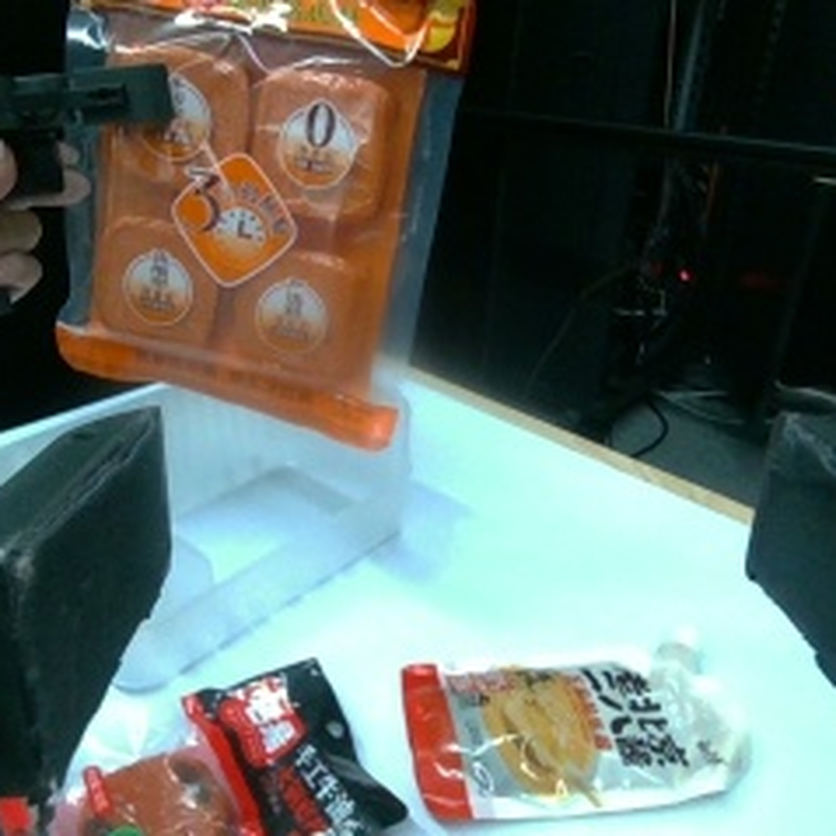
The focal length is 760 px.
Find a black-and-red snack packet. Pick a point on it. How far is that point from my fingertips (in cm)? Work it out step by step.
Where the fingertips would meet: at (443, 462), depth ≈ 11.2 cm
Black-and-red snack packet: at (267, 722), depth ≈ 36.0 cm
Ahead = object depth - fingertip depth = 36.0 - 11.2 = 24.8 cm
Right of the fingertips ≈ -6.4 cm
Down from the fingertips ≈ 13.8 cm
Straight-line distance = √(ahead² + right² + down²) = √(24.8² + (-6.4)² + 13.8²) = 29.1 cm
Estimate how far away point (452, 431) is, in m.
0.646
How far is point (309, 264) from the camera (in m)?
0.358
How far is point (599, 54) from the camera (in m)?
1.512
